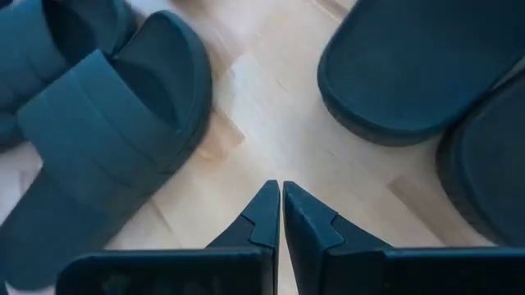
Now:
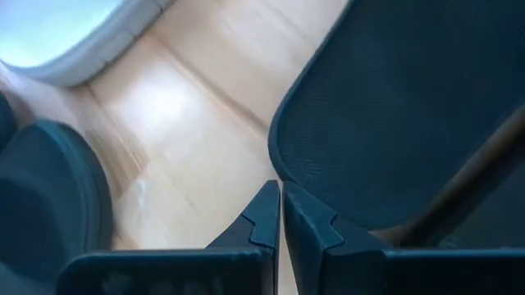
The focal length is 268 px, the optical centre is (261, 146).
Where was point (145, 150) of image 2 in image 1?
[236, 43]
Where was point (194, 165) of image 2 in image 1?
[279, 53]
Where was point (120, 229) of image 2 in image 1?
[213, 108]
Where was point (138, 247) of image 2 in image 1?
[228, 122]
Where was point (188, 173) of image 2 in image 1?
[274, 60]
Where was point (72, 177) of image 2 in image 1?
[183, 54]
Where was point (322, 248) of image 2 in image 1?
on the gripper
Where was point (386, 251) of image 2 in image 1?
on the gripper
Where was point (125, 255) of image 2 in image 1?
on the gripper
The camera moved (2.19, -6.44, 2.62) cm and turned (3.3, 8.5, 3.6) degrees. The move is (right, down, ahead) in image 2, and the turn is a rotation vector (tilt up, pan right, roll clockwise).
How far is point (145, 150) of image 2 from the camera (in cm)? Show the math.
Match in image 1: (236, 43)
Lens distortion: small
Without the rotation = (236, 43) rotated by (-3.3, -8.5, -3.6) degrees = (190, 61)
Parallax in y = 61 - 150 = -89 px
Pixels from centre = 61 - 146 = -85 px
Depth = (focal length · move down - pixels from centre · move ahead) / parallax = (268 · (-6.44) - (-85) · 2.62) / (-89) = (-1725.92 - (-222.7)) / (-89) = -1503.22 / (-89) = 16.9 cm
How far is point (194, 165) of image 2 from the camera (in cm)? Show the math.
Match in image 1: (279, 53)
Lens distortion: small
Without the rotation = (279, 53) rotated by (-3.3, -8.5, -3.6) degrees = (234, 70)
Parallax in y = 70 - 165 = -95 px
Pixels from centre = 70 - 146 = -76 px
Depth = (focal length · move down - pixels from centre · move ahead) / parallax = (268 · (-6.44) - (-76) · 2.62) / (-95) = (-1725.92 - (-199.12)) / (-95) = -1526.8 / (-95) = 16.1 cm
